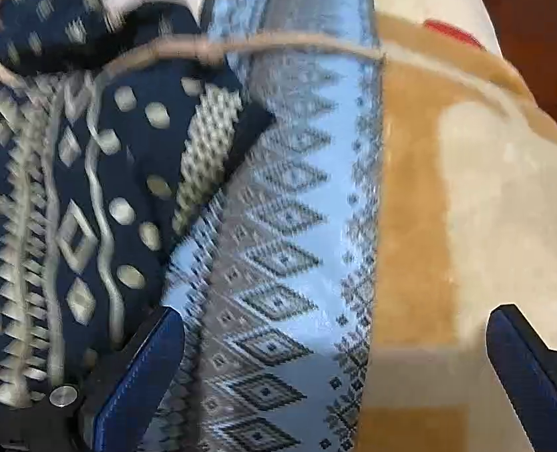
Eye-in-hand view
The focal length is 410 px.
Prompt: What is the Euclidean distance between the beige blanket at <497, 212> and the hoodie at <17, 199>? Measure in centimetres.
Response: 19.2

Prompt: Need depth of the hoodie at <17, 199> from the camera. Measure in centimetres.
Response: 14.5

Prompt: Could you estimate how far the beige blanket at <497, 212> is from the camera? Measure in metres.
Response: 0.140

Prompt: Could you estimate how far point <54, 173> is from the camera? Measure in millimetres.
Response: 145

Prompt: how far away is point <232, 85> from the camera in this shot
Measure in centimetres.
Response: 15.2

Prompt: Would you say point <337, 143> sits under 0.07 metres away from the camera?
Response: No

